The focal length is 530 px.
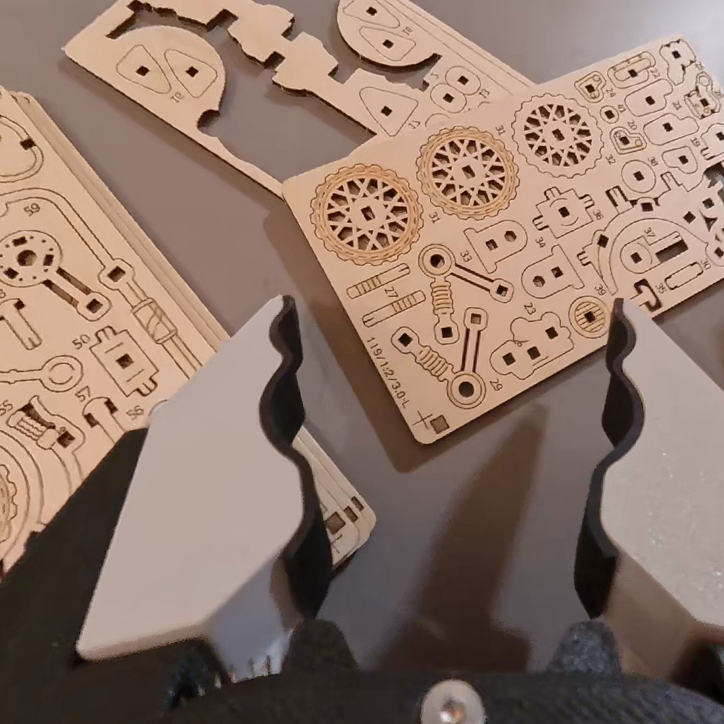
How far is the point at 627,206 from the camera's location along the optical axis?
0.170 m

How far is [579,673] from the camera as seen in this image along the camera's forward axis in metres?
0.051

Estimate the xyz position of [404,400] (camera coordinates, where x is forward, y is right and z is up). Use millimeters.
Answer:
(155, 14, -11)

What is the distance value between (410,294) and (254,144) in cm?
7.0

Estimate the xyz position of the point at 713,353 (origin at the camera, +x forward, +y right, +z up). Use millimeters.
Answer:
(157, 118, 3)

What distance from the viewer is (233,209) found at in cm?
17.2

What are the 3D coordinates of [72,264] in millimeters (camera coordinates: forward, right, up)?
(158, -73, 26)

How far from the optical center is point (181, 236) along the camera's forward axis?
0.557ft

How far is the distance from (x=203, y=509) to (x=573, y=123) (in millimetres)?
174

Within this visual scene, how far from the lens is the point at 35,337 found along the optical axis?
0.501 feet

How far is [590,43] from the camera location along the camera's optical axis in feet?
0.616

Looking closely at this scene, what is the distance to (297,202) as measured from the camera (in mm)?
169

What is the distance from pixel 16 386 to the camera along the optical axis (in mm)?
150

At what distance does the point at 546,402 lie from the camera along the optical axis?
15.5cm

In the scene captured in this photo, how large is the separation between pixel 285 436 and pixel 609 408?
2.61 inches
